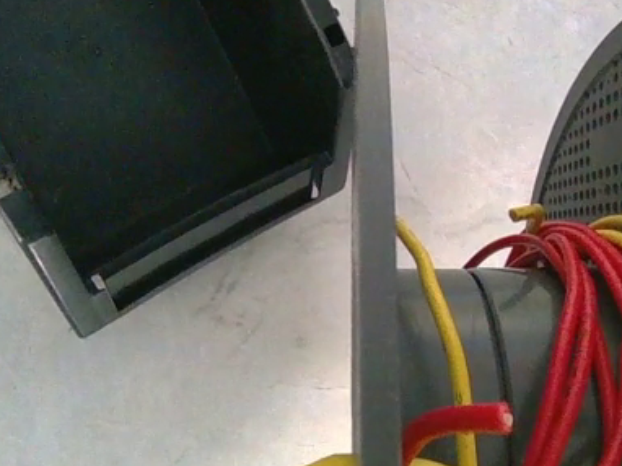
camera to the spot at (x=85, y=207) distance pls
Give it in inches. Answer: Its depth is about 10.1 in.
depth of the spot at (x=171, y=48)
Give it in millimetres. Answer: 273 mm or so.
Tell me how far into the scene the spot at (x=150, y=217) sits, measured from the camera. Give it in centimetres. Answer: Roughly 26.8 cm.
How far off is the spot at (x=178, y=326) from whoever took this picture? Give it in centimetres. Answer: 27.6 cm.
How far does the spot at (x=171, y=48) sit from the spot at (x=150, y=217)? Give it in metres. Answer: Approximately 0.071 m.
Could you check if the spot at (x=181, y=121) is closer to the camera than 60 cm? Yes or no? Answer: yes
